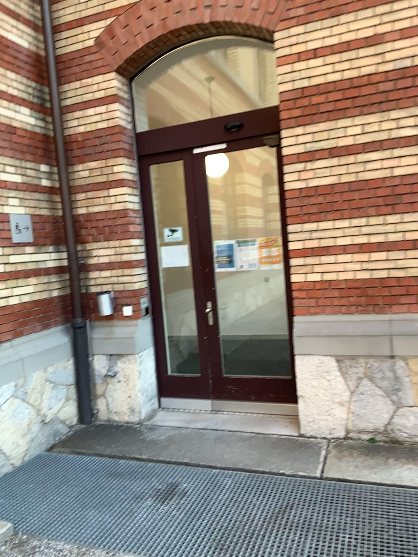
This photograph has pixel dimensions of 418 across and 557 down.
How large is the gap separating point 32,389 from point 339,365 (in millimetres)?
2616

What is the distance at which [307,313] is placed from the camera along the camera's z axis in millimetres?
3867

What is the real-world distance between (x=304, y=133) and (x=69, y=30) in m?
2.52

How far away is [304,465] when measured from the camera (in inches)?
132

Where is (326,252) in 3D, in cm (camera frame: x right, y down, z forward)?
(97, -16, 377)

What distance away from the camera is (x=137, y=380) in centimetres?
456

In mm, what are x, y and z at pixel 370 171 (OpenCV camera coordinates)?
(1263, -784, 3600)

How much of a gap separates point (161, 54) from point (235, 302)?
243cm

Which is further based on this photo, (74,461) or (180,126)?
(180,126)

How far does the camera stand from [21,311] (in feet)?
13.3

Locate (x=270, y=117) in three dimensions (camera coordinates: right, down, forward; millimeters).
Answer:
(549, -1375, 4098)

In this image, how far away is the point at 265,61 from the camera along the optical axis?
4949 mm

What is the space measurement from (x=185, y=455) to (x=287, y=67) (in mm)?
3229

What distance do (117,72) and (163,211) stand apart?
136cm

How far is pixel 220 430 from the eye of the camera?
13.3ft

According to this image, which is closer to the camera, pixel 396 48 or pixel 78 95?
pixel 396 48

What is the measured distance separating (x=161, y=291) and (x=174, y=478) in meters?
1.94

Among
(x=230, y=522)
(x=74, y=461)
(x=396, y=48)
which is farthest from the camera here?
(x=74, y=461)

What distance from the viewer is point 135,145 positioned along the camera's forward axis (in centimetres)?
455

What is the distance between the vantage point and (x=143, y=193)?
15.2 ft

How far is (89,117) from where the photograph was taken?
4449 millimetres

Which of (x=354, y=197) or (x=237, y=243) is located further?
(x=237, y=243)

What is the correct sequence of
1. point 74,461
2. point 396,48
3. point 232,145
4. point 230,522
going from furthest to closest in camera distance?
point 232,145, point 74,461, point 396,48, point 230,522
